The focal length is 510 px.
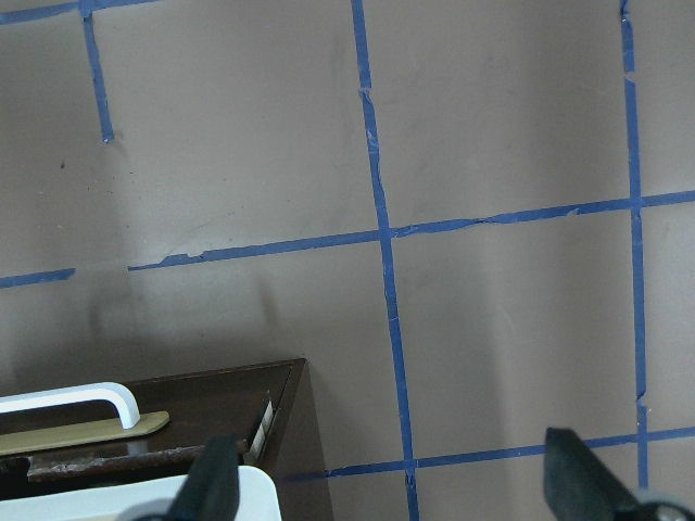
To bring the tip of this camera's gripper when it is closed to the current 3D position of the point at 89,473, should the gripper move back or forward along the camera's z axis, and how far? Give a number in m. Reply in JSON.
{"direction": "forward", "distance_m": 0.167}

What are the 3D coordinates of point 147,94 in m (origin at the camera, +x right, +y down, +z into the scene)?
(-0.186, -0.152, 0.463)

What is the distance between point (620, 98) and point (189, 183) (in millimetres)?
405

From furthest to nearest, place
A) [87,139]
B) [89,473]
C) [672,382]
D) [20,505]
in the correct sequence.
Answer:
[672,382]
[87,139]
[89,473]
[20,505]

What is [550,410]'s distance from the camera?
0.507m

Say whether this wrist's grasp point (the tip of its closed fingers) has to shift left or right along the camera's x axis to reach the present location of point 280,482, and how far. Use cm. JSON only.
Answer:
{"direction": "left", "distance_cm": 5.5}

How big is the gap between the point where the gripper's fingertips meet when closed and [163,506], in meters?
0.179

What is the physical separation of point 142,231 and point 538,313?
1.277 ft

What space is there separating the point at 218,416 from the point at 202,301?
150mm

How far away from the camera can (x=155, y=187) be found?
18.75 inches

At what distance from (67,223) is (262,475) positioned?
0.333m

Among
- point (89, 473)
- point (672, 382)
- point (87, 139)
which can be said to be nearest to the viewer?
point (89, 473)

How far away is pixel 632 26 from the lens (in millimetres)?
450

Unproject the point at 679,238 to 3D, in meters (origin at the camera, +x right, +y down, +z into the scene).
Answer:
(0.314, -0.021, 0.479)

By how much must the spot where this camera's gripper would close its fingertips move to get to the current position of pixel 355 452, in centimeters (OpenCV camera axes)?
(-0.6, 13.8, 35.6)

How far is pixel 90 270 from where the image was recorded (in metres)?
0.489

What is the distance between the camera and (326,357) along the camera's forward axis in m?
0.500

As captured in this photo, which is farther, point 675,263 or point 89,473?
point 675,263

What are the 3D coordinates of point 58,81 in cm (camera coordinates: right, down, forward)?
(-26.8, -16.4, 46.2)

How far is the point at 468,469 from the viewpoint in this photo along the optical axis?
1.699ft

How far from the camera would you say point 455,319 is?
0.494m

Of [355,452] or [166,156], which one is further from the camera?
[355,452]

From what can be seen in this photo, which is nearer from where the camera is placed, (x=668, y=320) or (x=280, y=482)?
(x=280, y=482)

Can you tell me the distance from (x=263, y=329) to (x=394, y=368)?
0.445 feet

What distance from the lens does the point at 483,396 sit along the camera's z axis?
0.506 metres

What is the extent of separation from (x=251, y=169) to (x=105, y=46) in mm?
170

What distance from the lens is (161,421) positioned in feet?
1.218
